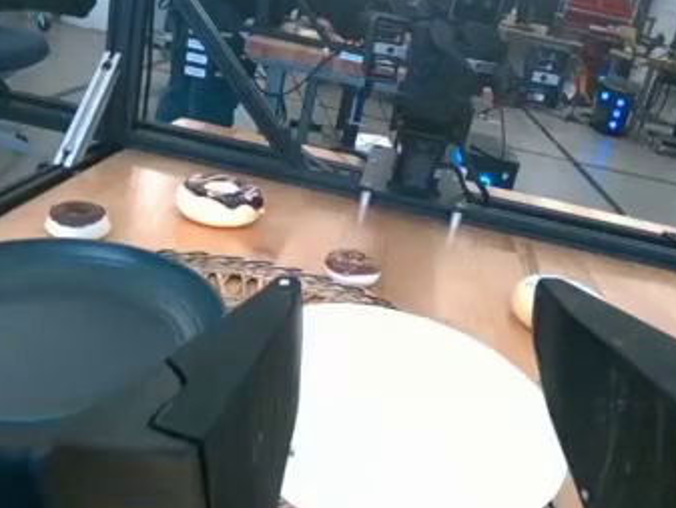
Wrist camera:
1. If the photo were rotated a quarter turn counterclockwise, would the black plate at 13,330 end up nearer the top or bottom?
bottom
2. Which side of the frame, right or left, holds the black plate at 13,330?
left
